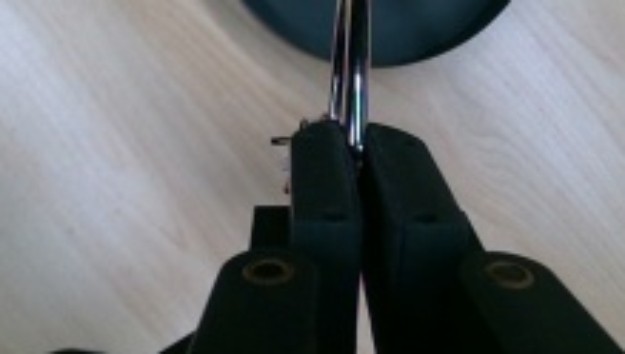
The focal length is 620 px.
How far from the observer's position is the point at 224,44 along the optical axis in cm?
29.7

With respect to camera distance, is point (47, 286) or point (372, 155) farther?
point (47, 286)

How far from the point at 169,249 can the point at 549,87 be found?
0.685 feet

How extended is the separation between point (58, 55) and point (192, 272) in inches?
4.89

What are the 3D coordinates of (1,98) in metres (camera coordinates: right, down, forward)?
(-0.148, -0.038, 0.291)

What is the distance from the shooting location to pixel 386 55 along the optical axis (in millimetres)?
303

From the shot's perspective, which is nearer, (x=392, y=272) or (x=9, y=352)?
(x=392, y=272)

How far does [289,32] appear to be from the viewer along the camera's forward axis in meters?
0.29

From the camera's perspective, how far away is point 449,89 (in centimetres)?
31.1

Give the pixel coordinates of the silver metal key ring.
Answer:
(352, 41)

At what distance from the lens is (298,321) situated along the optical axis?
0.07m

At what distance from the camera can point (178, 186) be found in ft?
1.00

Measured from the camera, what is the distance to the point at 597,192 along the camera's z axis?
1.076ft

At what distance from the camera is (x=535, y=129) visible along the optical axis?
0.32 metres

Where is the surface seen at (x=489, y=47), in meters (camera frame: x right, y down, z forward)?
(0.088, -0.065, 0.309)

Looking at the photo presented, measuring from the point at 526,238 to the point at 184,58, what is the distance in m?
0.20

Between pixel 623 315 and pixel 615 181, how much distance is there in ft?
0.25

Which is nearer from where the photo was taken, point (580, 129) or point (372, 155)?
point (372, 155)
